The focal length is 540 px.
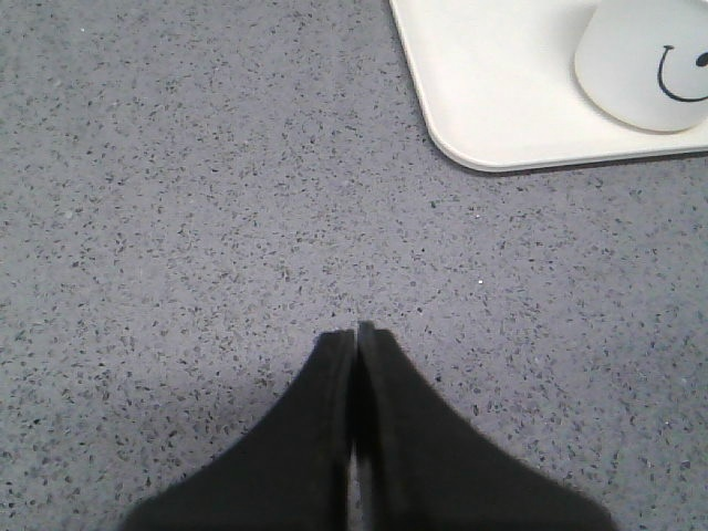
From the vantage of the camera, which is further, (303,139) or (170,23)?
(170,23)

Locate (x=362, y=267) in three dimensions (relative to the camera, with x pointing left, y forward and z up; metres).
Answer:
(-0.004, 0.261, -0.013)

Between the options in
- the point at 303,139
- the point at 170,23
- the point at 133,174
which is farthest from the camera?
the point at 170,23

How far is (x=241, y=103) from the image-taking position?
304mm

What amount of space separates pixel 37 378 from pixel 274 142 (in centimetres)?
15.6

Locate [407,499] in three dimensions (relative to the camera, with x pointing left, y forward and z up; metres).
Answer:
(-0.006, 0.058, -0.027)

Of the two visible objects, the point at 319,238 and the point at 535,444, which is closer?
the point at 535,444

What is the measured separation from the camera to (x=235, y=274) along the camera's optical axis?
0.25 m

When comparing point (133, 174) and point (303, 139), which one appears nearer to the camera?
point (133, 174)

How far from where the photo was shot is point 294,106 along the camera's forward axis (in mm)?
306

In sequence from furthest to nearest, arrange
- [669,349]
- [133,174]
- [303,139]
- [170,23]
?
[170,23]
[303,139]
[133,174]
[669,349]

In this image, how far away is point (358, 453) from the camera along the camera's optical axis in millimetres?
98

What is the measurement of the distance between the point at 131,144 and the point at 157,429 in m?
0.15

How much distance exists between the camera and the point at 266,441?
7.0cm

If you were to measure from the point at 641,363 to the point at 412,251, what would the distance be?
4.56 inches

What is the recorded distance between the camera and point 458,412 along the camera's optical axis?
0.23 m

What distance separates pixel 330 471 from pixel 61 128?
10.99 inches

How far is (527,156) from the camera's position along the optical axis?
0.30 meters

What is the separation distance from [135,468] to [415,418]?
6.87 inches

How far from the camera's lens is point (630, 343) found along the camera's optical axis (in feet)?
0.83

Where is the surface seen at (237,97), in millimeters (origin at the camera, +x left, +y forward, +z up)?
(66, 305, 80)

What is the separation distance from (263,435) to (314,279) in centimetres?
18.4

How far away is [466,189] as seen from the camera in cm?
28.9
